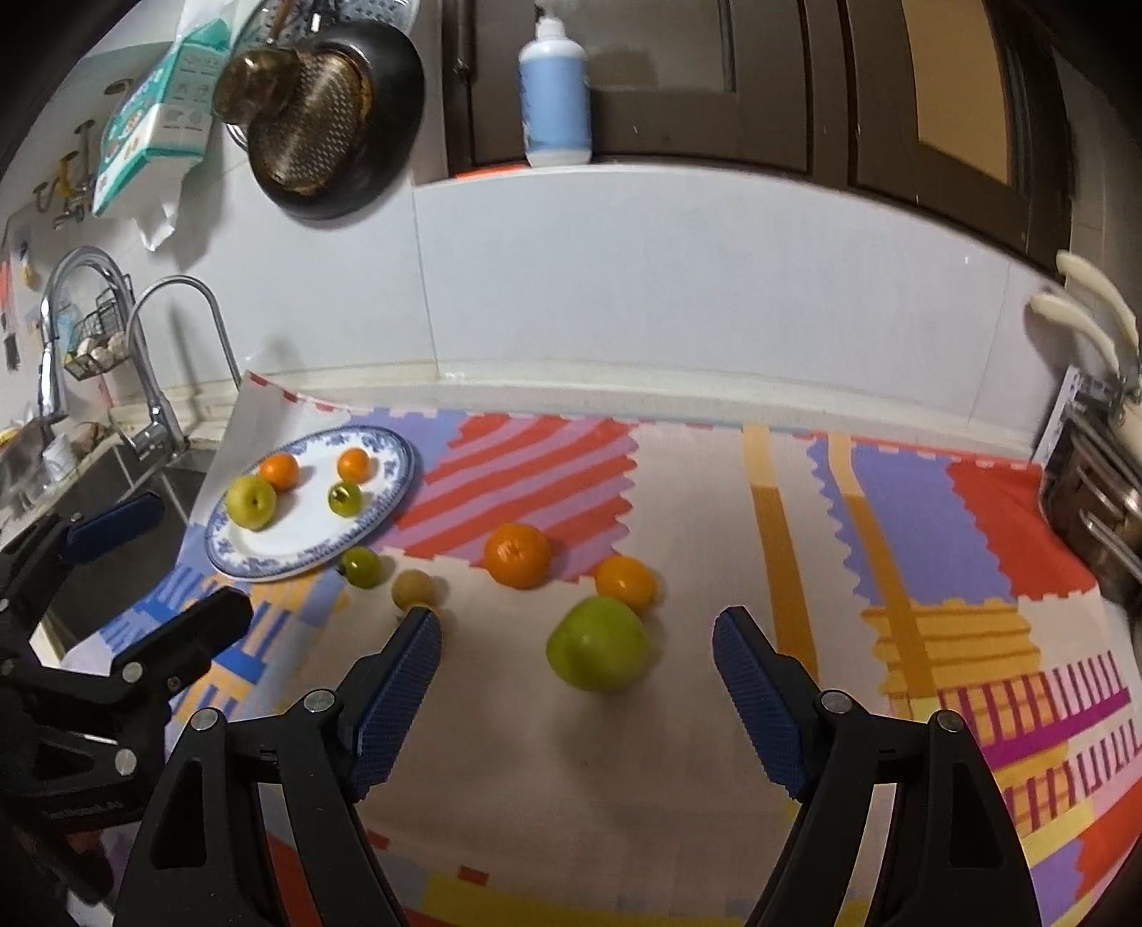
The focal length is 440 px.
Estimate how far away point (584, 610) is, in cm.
20.7
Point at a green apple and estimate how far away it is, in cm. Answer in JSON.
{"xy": [600, 645], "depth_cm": 19.4}
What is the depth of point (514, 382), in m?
0.423
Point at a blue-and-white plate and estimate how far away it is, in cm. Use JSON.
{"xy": [303, 535], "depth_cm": 31.1}
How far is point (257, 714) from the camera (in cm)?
18.7
